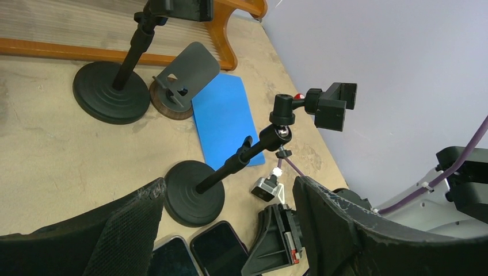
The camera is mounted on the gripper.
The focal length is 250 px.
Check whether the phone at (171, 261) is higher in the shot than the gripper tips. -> No.
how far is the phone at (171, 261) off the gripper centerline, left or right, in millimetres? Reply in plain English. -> The side-to-side move that centers the gripper on the phone at (171, 261) is 97 mm left.
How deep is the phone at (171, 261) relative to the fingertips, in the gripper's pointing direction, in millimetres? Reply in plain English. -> Along the tool axis, the phone at (171, 261) sits beyond the tool tip by 23 mm.
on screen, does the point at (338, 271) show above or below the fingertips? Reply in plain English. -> The point at (338, 271) appears below the fingertips in the 2D image.
